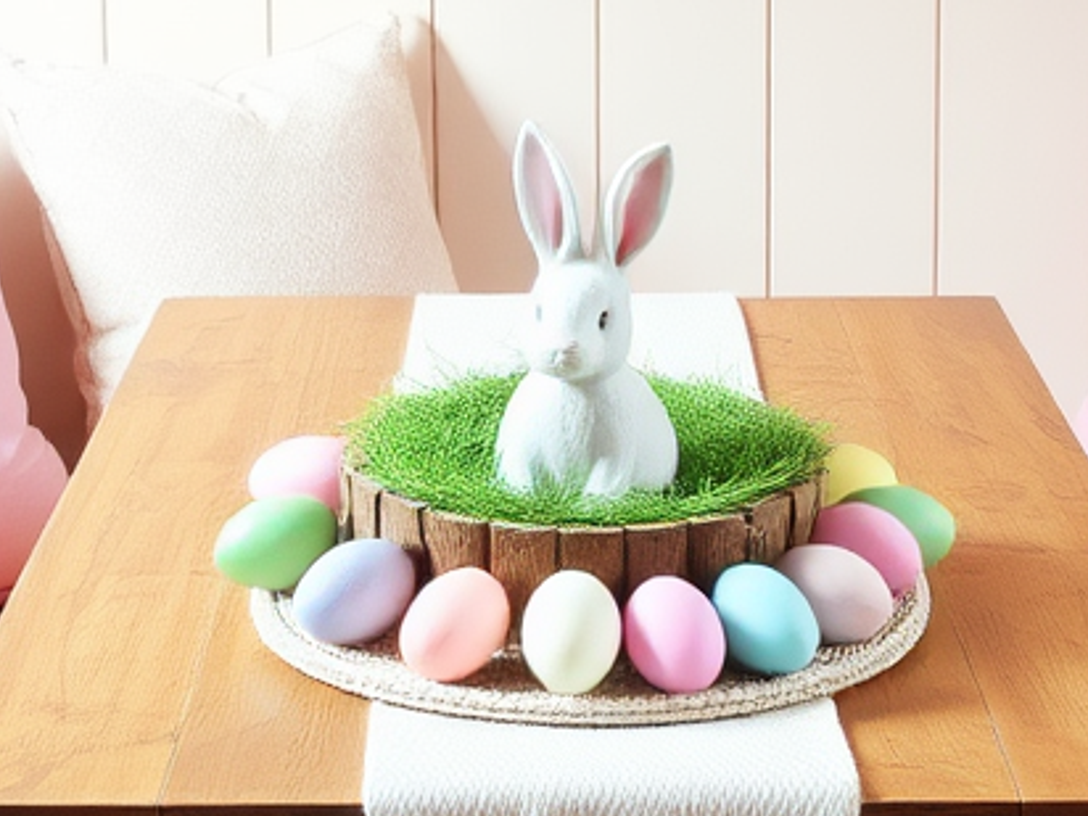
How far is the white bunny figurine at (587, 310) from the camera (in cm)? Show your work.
Endpoints: (535, 123), (520, 491)
Physical span: about 23.3 cm
Apparent span = sqrt((535 - 520)^2 + (491 - 123)^2) = 368 px
Focal length: about 3000 px
Depth = focal length * physical span / apparent span = 3000 * 23.3 / 368 = 189.9 cm
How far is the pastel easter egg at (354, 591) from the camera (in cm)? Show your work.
Endpoints: (293, 591), (415, 591)
Physical span: about 7.7 cm
Apparent span = 415 - 293 = 122 px
Depth = focal length * physical span / apparent span = 3000 * 7.7 / 122 = 189.3 cm
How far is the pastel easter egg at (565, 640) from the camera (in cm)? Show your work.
Endpoints: (568, 569), (568, 695)
Physical span: about 7.5 cm
Apparent span = 695 - 569 = 126 px
Depth = focal length * physical span / apparent span = 3000 * 7.5 / 126 = 178.6 cm
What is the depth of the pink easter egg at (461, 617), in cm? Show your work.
Endpoints: (455, 569), (455, 682)
Physical span: about 6.9 cm
Apparent span = 682 - 569 = 113 px
Depth = focal length * physical span / apparent span = 3000 * 6.9 / 113 = 183.2 cm
